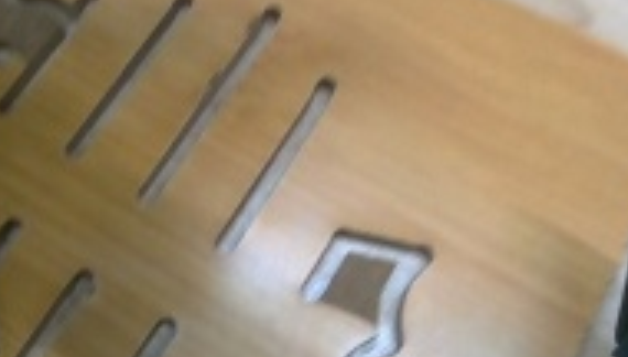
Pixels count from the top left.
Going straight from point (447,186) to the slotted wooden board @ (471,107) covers 0.015 metres.
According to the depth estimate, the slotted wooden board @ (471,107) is 0.122 metres from the camera.
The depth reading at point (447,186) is 0.118 metres.
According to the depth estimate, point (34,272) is 0.109 metres from the camera.
